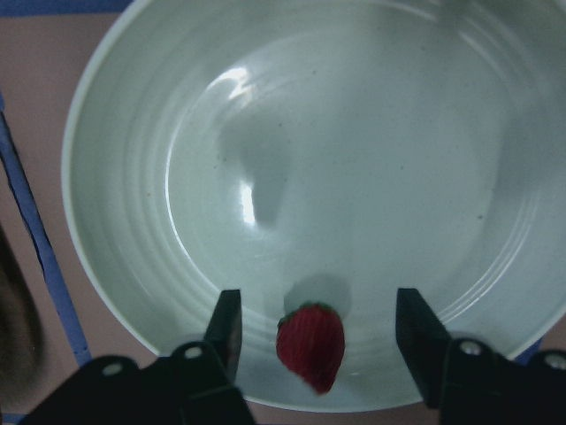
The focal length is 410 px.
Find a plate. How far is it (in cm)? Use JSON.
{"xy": [337, 152], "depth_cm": 15.7}
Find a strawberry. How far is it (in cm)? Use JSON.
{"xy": [311, 332], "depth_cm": 18.2}
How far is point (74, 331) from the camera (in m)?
0.22
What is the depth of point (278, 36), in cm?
13.5
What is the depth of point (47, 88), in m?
0.15
